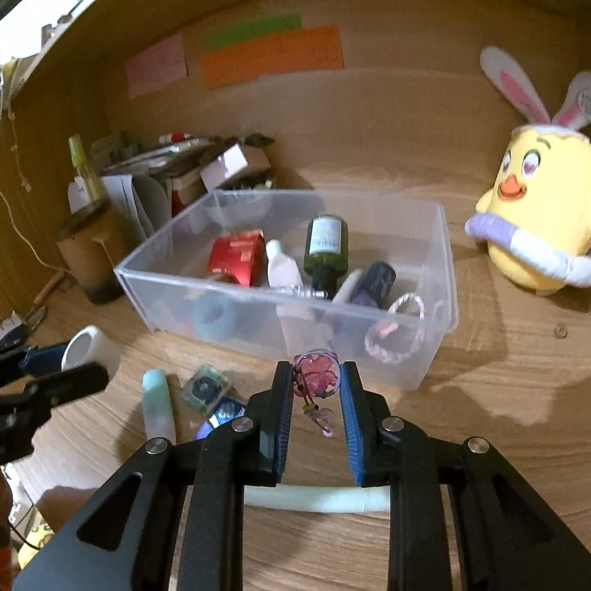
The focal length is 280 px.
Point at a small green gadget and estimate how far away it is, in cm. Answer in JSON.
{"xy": [205, 387], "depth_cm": 18.5}
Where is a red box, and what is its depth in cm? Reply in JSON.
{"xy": [237, 257], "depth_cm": 28.2}
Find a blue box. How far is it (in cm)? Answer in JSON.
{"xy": [223, 412], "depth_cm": 17.5}
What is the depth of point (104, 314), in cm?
27.7
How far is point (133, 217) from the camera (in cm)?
29.4
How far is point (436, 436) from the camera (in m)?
0.154
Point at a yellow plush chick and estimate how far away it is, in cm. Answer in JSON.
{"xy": [546, 214], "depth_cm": 17.0}
